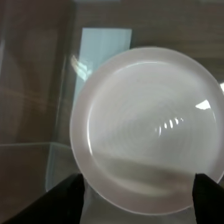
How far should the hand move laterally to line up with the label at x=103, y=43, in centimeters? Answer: left: 4.6 cm
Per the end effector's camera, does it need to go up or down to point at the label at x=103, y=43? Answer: up
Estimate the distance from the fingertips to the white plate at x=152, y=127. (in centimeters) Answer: 15.1 cm
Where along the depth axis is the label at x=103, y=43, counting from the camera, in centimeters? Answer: 27.9 cm
